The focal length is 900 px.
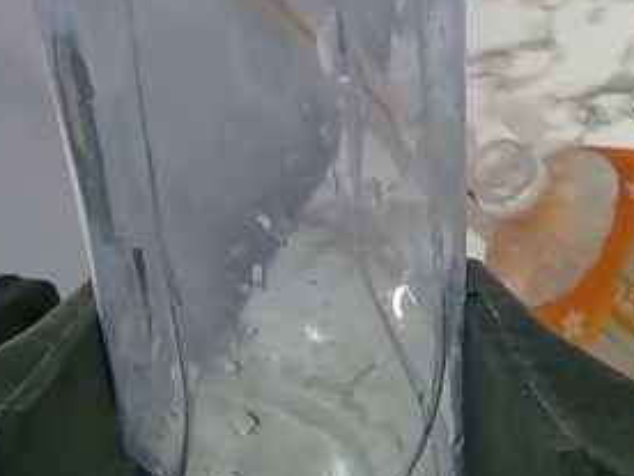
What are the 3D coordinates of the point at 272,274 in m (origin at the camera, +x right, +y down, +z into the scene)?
(-0.005, 0.004, 0.101)

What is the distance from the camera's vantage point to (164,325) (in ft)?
0.343

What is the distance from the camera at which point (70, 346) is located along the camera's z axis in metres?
0.107

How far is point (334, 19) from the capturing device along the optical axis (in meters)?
0.092

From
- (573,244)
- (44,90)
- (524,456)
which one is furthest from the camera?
(44,90)

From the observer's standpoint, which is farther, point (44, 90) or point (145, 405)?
point (44, 90)

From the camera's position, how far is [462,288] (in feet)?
0.406

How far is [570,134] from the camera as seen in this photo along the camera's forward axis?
617 millimetres

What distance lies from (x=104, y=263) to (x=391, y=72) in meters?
0.040

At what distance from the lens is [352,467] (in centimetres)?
11.1

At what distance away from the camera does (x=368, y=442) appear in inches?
4.35

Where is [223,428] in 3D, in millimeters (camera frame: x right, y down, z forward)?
(-11, 22, 108)

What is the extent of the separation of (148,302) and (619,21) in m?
0.611

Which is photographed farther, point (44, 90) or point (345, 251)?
point (44, 90)

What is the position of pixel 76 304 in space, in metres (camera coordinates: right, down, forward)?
(-0.032, 0.009, 0.121)

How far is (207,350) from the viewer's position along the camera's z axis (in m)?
0.104

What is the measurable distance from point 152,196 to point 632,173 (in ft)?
1.082

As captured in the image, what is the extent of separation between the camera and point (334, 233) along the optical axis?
0.330ft

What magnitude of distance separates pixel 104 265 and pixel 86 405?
0.052ft

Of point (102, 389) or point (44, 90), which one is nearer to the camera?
point (102, 389)

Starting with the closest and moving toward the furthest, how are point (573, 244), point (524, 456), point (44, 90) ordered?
point (524, 456), point (573, 244), point (44, 90)

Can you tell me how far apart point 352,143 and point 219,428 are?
0.038m

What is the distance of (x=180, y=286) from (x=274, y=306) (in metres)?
0.011
